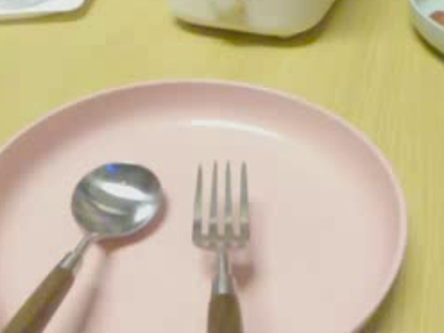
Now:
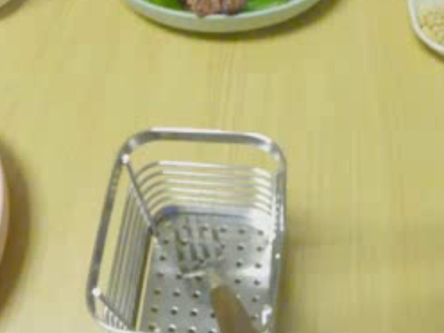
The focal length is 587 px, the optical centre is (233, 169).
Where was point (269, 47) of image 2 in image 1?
out of view
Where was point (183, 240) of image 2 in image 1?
out of view
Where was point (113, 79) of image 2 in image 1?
out of view
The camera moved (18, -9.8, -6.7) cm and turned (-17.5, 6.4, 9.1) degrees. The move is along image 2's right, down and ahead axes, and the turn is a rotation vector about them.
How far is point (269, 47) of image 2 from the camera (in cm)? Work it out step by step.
Same point in image 1: out of view, so can't triangulate
Estimated depth ≈ 44.6 cm
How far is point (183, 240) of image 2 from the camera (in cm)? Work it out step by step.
Same point in image 1: out of view, so can't triangulate
Estimated depth ≈ 33.4 cm
